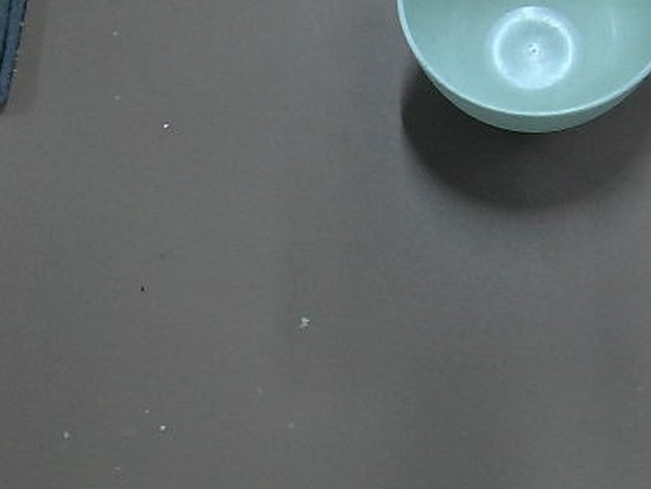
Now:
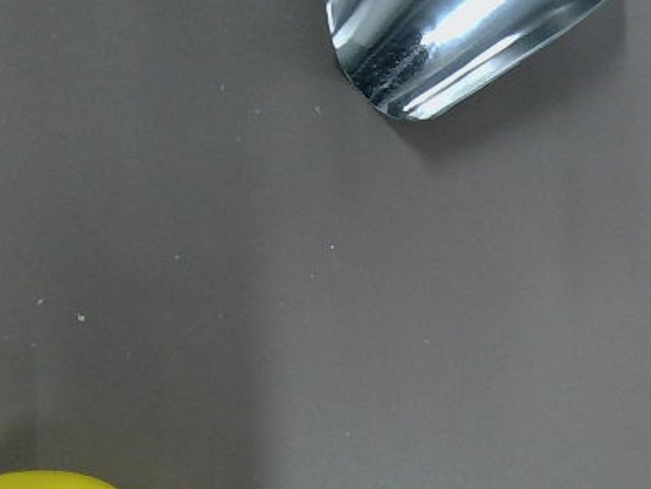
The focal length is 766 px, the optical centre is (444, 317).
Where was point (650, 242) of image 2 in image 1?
out of view
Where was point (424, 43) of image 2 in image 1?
out of view
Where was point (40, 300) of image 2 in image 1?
out of view
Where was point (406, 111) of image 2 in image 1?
out of view
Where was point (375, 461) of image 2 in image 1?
out of view
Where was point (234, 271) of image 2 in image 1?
out of view
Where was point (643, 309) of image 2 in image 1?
out of view
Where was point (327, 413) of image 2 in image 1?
out of view
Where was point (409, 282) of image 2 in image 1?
out of view
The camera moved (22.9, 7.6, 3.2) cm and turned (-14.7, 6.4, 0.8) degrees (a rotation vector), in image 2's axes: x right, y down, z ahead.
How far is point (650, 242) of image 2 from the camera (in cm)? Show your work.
Same point in image 1: out of view, so can't triangulate
Estimated depth ≈ 35.8 cm
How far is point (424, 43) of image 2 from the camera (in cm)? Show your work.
Same point in image 1: out of view, so can't triangulate
Estimated depth ≈ 33.4 cm
